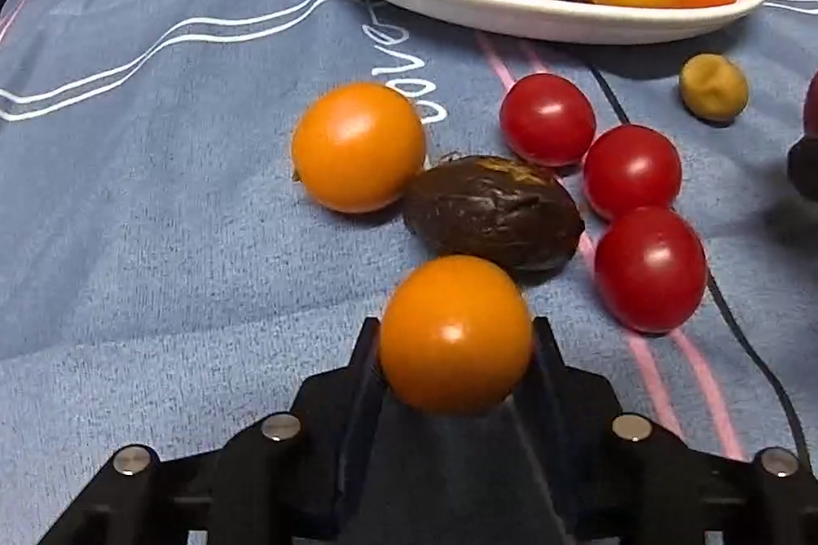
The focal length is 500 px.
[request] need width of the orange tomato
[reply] The orange tomato: about 1.3 in.
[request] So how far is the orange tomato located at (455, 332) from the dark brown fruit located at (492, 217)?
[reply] About 1.2 in, straight-line.
